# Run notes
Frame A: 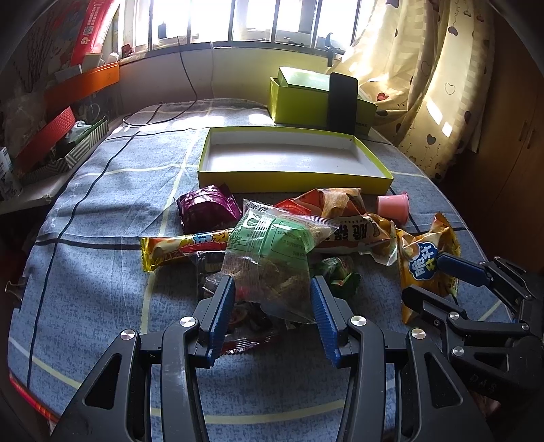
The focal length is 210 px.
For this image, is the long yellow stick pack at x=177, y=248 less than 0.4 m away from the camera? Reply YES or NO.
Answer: YES
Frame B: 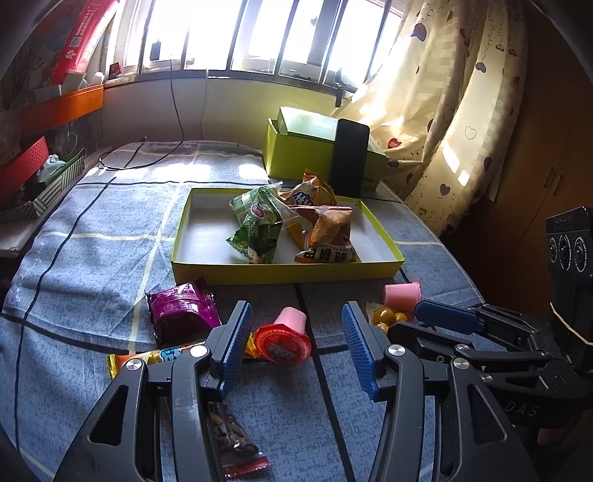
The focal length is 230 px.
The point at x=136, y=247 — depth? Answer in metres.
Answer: around 0.232 m
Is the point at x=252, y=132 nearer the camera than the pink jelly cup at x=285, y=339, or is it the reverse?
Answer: the pink jelly cup at x=285, y=339
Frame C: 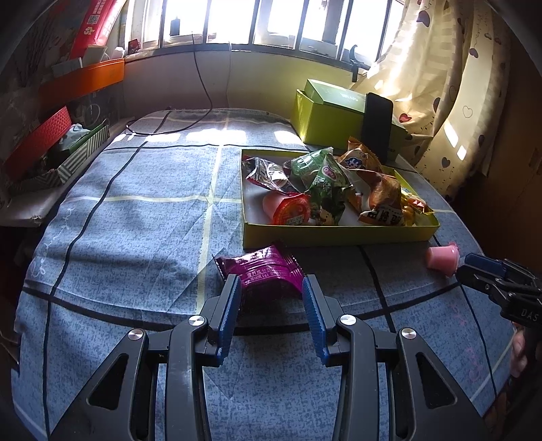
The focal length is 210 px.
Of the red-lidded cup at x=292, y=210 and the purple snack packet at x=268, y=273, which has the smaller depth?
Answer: the purple snack packet
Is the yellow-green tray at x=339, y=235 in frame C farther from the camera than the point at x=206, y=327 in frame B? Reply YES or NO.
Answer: YES
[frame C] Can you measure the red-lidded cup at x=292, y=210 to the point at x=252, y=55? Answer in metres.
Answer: around 0.556 m
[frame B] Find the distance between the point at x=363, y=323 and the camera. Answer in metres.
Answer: around 0.097 m
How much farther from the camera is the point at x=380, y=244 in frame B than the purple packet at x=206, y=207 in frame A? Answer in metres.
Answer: 0.134 m
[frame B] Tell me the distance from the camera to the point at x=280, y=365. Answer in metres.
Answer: around 0.179 m
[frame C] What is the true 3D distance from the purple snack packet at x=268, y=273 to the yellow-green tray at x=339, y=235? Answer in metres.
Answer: around 0.094 m
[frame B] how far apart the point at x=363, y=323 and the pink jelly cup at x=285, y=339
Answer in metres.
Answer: around 0.086 m
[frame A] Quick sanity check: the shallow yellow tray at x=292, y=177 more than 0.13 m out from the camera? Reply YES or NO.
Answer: YES
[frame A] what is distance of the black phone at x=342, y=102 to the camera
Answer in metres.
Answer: around 0.409 m
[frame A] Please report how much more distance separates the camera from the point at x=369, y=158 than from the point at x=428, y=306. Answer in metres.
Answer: around 0.228 m
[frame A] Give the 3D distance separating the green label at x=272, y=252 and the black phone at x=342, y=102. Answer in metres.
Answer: around 0.456 m
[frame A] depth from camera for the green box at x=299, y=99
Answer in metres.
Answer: around 0.415 m
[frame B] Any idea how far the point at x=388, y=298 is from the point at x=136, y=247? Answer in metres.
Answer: around 0.308 m
